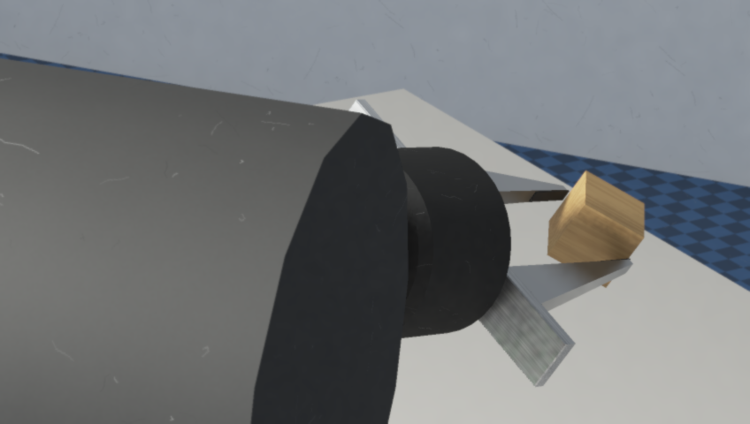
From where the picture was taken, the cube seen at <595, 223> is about 108.6cm away.
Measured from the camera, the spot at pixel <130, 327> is 45.9cm away.
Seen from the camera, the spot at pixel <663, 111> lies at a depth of 358.0cm.
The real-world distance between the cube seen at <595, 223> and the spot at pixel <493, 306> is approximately 9.1cm.
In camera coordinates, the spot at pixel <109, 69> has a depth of 385.4cm.
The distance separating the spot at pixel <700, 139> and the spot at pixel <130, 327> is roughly 315.3cm.
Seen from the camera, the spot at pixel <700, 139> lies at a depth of 357.5cm.
